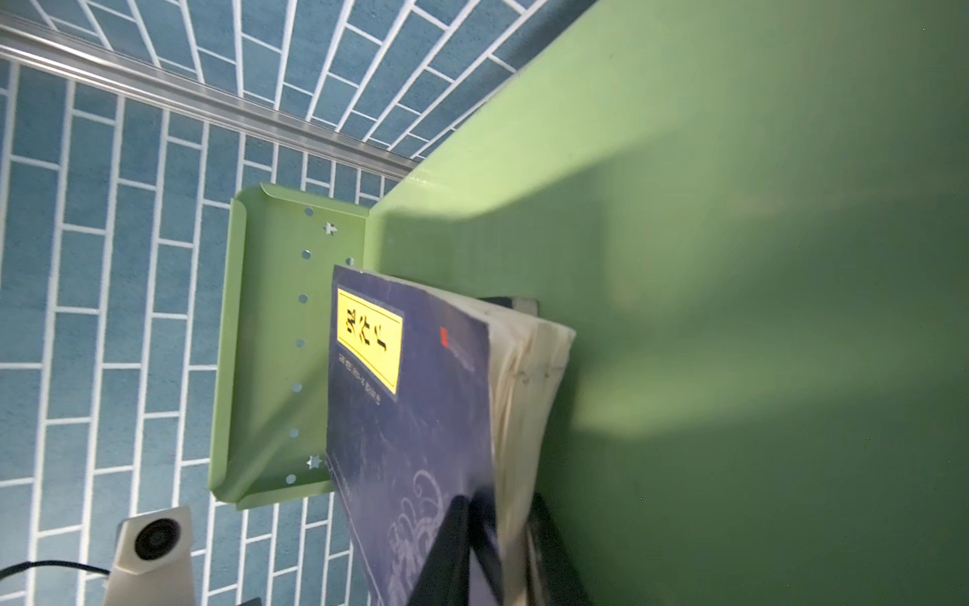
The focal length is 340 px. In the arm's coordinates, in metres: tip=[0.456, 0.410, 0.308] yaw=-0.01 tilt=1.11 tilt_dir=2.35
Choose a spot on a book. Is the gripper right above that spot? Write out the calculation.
Book: at (449, 367)
Spot straight below the gripper: (530, 502)
Gap right in the picture ~ 0.001 m
Gap up in the picture ~ 0.037 m
Picture right, in the arm's axes = (cos(yaw), sin(yaw)) = (cos(-0.01), sin(-0.01)) = (1.000, -0.010)
Picture up, in the arm's axes = (-sin(yaw), cos(yaw)) = (0.010, 1.000)
Move = gap right * picture right + gap up * picture up = 0.001 * (1.000, -0.010) + 0.037 * (0.010, 1.000) = (0.001, 0.037) m
New position = tip + move = (0.456, 0.410) + (0.001, 0.037) = (0.457, 0.447) m
Length of the move = sqrt(0.001**2 + 0.037**2) = 0.037 m
Lined up (within 0.02 m)? 0.037 >= 0.02, so no
